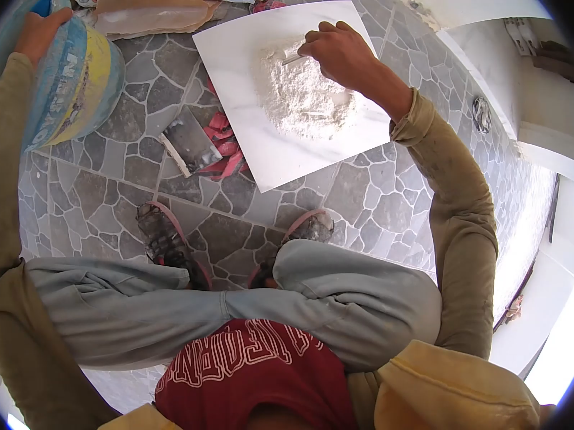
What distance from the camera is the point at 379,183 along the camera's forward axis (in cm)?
57.7

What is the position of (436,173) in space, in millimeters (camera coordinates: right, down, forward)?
(203, -56, 246)

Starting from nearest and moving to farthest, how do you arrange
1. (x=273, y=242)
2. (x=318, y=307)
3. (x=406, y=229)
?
(x=318, y=307) < (x=273, y=242) < (x=406, y=229)

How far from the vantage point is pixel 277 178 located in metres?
0.484

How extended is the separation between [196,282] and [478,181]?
0.571 m

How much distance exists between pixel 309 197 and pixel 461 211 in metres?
0.368

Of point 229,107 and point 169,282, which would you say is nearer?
point 169,282

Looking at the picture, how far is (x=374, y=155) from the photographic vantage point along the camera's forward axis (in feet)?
1.779

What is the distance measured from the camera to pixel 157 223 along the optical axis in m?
0.441

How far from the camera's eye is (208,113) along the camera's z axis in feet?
1.400

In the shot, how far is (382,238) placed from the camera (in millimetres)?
649

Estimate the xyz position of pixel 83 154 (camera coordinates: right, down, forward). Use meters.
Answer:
(-0.519, -0.160, 0.372)

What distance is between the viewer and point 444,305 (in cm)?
18.4

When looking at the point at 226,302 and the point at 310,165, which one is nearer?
the point at 226,302

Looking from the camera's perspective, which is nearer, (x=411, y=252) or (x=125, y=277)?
(x=125, y=277)

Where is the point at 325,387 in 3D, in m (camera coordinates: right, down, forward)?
(0.037, 0.156, 0.154)

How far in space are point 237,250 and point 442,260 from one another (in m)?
0.465

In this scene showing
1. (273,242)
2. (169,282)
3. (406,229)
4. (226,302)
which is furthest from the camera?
(406,229)

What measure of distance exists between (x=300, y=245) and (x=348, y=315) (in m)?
0.201

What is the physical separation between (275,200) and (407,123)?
359 mm

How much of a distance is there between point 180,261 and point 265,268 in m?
0.195

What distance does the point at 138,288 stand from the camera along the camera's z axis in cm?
28.5

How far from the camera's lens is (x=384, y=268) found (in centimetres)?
25.3
